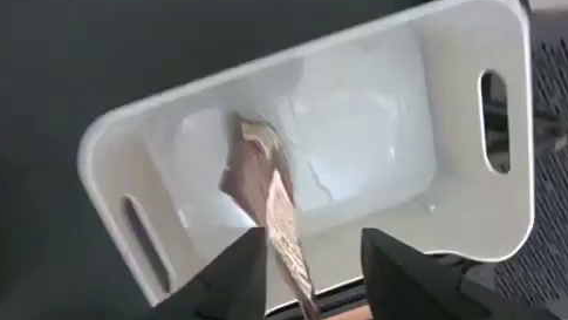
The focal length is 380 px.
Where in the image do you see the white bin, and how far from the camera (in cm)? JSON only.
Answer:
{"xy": [450, 229], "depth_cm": 23.3}

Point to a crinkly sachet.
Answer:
[274, 216]

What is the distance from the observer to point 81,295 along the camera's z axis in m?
0.26

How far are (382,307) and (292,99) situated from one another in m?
0.17

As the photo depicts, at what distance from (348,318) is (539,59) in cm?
50.5

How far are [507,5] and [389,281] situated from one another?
0.432ft

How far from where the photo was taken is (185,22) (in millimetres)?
214

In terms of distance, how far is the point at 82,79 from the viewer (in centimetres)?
21.3

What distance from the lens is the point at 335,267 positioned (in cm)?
23.6

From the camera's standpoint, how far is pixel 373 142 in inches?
10.09

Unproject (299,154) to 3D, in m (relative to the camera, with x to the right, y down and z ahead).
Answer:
(0.010, -0.004, 0.250)

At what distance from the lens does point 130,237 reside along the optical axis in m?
0.17

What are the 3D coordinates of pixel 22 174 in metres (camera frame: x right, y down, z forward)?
(-0.157, 0.008, 0.223)

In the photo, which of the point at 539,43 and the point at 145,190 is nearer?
the point at 145,190

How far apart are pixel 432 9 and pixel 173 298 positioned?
0.14 meters

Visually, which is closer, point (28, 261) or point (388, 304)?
point (388, 304)

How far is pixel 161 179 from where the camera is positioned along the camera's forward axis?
9.22 inches

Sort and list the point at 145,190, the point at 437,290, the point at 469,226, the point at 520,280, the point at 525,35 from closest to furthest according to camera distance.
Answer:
the point at 437,290 < the point at 525,35 < the point at 145,190 < the point at 469,226 < the point at 520,280

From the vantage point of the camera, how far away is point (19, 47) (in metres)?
0.20
